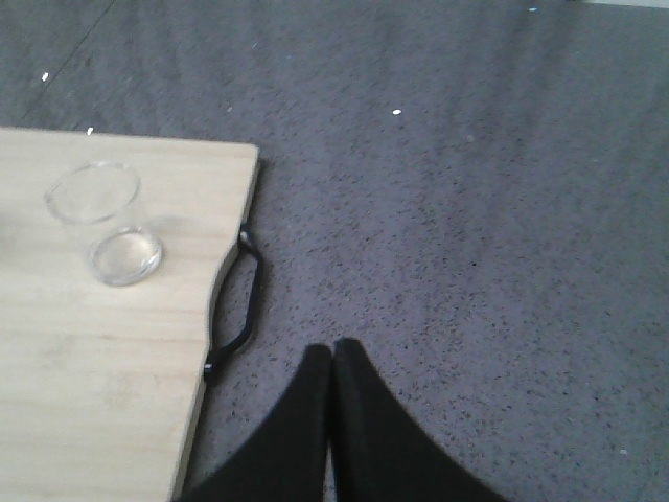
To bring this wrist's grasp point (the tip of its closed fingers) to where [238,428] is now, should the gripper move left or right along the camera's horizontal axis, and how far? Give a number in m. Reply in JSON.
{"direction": "left", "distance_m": 0.054}

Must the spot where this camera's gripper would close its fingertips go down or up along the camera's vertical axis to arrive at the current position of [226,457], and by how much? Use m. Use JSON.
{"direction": "down", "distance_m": 0.081}

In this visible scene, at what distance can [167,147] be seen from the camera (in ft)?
1.318

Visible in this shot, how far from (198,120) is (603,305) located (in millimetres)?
353

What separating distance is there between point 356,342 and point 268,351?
0.205 meters

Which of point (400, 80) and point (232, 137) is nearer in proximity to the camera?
point (232, 137)

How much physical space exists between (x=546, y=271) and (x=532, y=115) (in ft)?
0.608

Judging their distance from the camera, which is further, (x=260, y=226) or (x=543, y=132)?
(x=543, y=132)

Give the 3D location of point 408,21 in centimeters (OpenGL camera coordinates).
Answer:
(7.9, 24.8, -58.4)

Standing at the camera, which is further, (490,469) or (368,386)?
(490,469)

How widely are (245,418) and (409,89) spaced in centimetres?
34.7

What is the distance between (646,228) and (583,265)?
6.9cm

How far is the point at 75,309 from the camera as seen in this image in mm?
302

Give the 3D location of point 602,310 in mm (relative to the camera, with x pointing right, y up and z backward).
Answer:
(172, -46, -336)

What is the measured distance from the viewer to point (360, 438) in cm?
7.7

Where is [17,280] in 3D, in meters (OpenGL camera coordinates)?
(-0.196, -0.025, -0.315)

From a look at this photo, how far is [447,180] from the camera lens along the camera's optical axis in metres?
0.413

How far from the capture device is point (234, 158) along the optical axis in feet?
1.297

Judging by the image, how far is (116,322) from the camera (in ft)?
0.976

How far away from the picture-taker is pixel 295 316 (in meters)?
0.325

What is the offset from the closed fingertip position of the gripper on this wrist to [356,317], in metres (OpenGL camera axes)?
(0.011, -0.018, -0.209)

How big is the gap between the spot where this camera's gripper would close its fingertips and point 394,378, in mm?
191

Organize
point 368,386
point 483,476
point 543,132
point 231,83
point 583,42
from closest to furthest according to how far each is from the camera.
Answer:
point 368,386, point 483,476, point 543,132, point 231,83, point 583,42

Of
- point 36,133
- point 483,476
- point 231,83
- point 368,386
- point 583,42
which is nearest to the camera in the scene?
point 368,386

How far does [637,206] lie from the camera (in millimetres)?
400

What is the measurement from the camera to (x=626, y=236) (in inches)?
14.92

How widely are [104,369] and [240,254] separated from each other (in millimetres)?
114
